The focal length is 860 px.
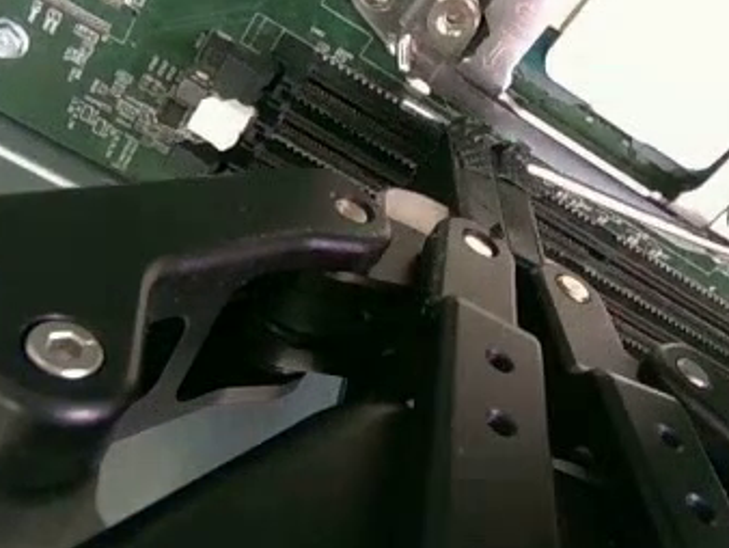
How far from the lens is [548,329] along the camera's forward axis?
11.3 centimetres

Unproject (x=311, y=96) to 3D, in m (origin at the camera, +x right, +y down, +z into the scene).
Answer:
(-0.009, -0.032, 0.154)

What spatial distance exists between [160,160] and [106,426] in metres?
0.11

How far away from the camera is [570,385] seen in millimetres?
103

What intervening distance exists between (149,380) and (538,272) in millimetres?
58

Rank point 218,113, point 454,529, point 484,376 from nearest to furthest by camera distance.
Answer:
point 454,529
point 484,376
point 218,113

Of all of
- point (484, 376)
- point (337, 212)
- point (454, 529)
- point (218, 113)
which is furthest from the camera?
point (218, 113)

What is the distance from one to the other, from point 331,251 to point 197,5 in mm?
70

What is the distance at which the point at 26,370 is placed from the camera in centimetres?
6.9

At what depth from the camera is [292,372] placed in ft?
0.36

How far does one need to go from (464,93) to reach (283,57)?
33 mm

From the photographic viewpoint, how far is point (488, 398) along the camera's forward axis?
0.09 m

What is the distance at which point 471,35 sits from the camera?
0.14 meters

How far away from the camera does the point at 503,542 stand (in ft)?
0.23

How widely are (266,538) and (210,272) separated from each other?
1.25 inches

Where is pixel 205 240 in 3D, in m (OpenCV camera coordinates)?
(-0.017, -0.004, 0.092)

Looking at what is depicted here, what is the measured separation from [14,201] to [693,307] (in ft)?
0.46

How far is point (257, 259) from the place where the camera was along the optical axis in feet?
0.32

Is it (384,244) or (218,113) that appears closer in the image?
(384,244)

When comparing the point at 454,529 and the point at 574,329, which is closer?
the point at 454,529

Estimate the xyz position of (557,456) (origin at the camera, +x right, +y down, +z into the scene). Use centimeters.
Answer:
(2.3, 2.1, 10.1)

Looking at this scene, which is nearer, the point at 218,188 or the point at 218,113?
the point at 218,188

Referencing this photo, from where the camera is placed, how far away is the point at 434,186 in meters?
0.15
